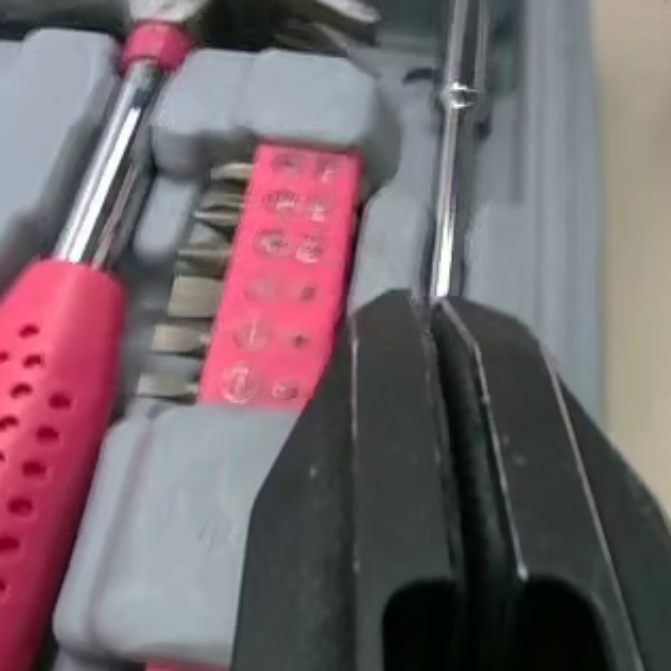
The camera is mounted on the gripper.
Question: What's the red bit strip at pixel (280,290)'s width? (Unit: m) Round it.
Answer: 0.02 m

